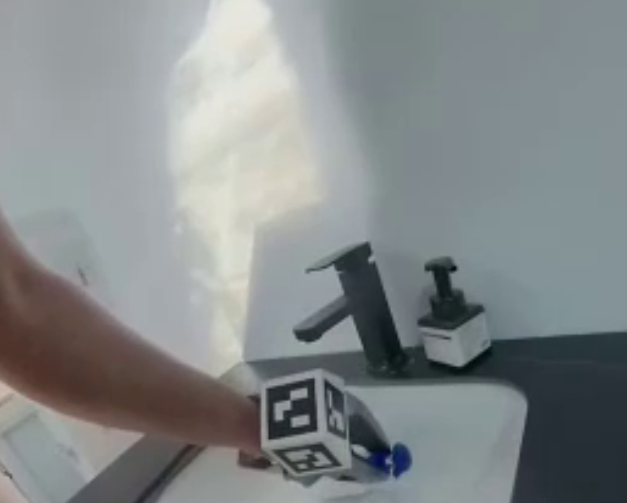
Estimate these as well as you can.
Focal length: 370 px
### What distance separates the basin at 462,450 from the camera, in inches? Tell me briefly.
From the lens, the basin at 462,450 is about 14.3in away.

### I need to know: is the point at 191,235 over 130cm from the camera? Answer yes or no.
No

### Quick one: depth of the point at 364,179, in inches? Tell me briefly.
The camera sees the point at 364,179 at a depth of 21.0in.

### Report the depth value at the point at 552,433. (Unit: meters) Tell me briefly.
Measured from the camera, the point at 552,433 is 0.254m away.

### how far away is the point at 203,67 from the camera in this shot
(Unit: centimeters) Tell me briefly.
The point at 203,67 is at a depth of 64.5cm.

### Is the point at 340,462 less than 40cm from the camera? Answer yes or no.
Yes

